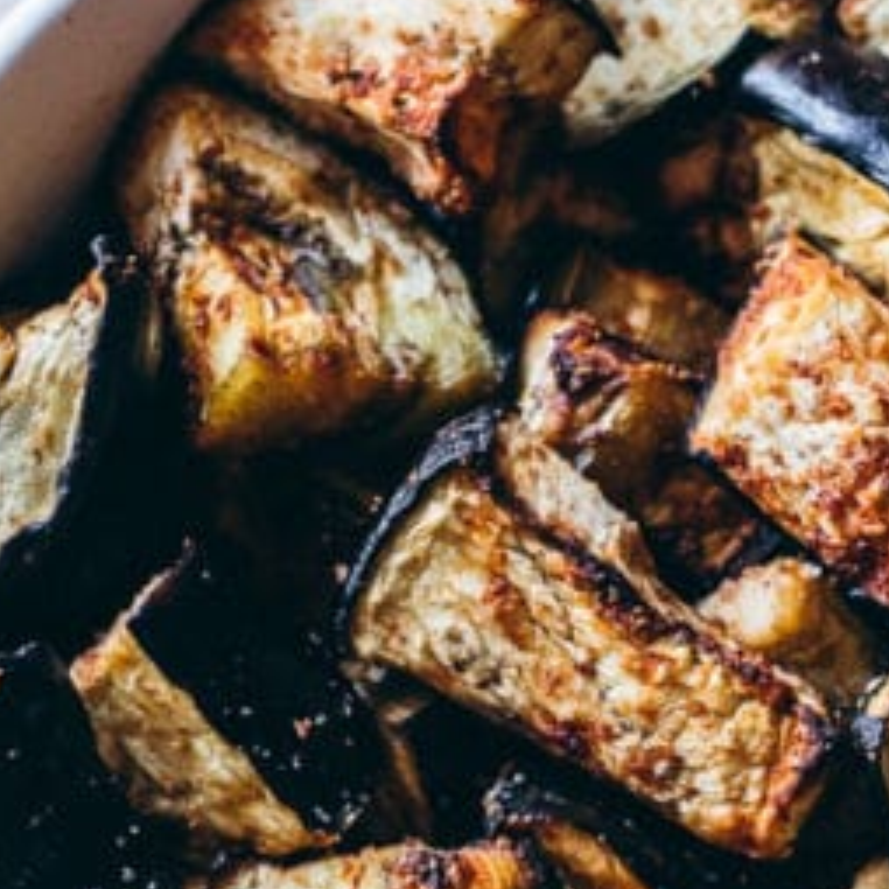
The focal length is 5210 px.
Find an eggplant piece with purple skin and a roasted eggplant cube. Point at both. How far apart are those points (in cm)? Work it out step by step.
Eggplant piece with purple skin: pixel (26, 467), depth ≈ 43.6 cm
Roasted eggplant cube: pixel (582, 656), depth ≈ 42.8 cm
Gap in the image plane ≈ 4.9 cm
Depth gap = 43.6 − 42.8 = 0.8 cm
Straight-line distance = √(gap in the image plane² + depth gap²) = √(4.9² + 0.8²) = 5.0 cm
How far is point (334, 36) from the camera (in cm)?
45.6
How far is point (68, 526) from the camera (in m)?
0.434
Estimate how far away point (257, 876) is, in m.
0.432
